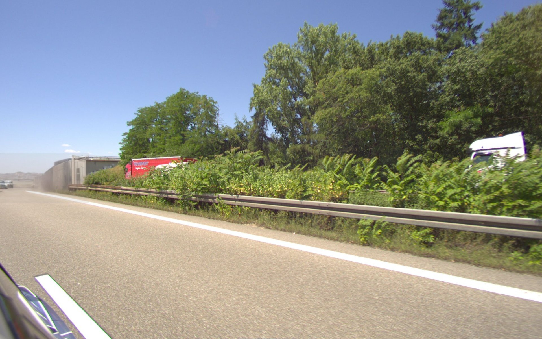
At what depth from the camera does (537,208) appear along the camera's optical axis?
4.48 meters

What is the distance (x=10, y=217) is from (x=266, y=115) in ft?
157

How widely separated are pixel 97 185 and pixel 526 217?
19980 mm

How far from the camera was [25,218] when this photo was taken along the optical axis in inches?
368

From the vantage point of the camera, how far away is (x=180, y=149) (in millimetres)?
56280

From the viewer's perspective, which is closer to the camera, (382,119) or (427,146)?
(427,146)

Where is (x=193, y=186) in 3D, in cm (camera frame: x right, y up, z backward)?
(-269, -62, -1031)

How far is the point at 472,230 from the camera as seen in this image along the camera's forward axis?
15.9 feet

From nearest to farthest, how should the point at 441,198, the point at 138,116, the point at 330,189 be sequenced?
1. the point at 441,198
2. the point at 330,189
3. the point at 138,116

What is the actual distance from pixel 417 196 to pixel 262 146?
51507 millimetres

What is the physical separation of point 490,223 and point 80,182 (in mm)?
22529

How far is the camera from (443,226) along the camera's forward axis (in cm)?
504

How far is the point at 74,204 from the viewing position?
13.4 metres

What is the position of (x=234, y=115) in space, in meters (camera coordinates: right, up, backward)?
(-6.87, 11.00, -60.02)

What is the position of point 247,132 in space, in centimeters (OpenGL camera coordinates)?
(-395, 724, -5801)

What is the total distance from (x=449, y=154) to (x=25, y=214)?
2941 centimetres

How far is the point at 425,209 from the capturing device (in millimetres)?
5875

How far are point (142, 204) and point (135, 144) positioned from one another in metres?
59.8

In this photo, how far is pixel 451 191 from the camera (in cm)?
651

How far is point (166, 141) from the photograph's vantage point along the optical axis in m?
57.6

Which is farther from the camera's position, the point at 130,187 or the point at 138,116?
the point at 138,116

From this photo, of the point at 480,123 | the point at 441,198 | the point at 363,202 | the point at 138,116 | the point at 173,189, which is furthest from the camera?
the point at 138,116

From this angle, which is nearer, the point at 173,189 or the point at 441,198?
the point at 441,198
